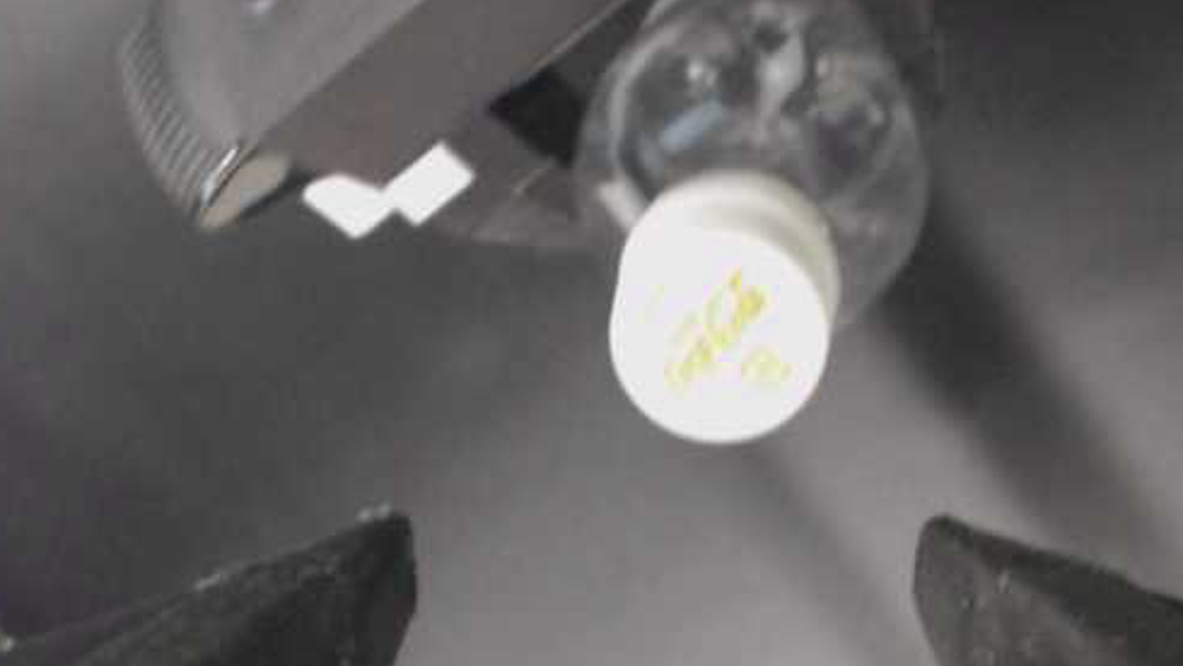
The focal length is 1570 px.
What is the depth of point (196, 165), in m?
0.208
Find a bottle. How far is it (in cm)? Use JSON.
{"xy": [720, 290], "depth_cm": 21.3}
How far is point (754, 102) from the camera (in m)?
0.266
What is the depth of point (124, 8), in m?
0.403
